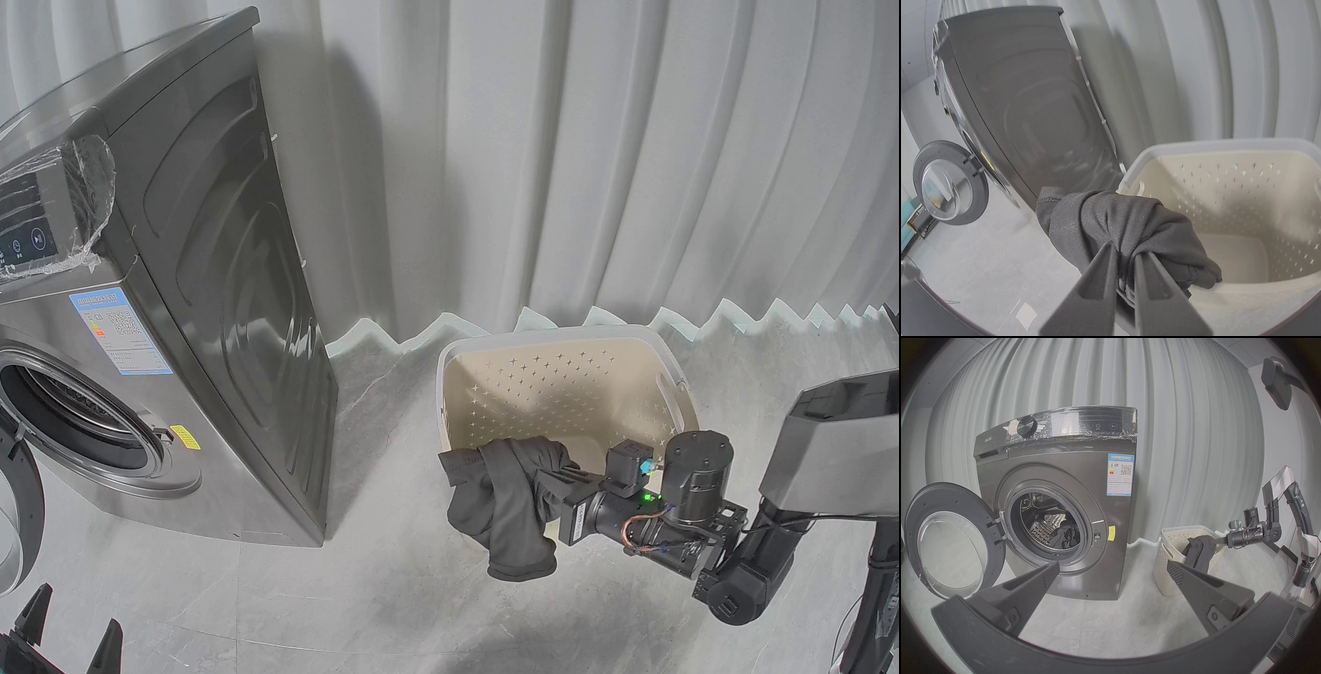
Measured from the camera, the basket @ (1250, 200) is 283 mm away.
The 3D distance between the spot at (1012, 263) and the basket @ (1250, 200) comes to 1013 mm.
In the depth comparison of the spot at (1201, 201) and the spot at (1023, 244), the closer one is the spot at (1201, 201).
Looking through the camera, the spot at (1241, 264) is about 308 mm away.
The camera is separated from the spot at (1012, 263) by 639 mm.
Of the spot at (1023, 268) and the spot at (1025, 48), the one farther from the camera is the spot at (1023, 268).
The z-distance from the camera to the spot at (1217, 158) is 275 mm.
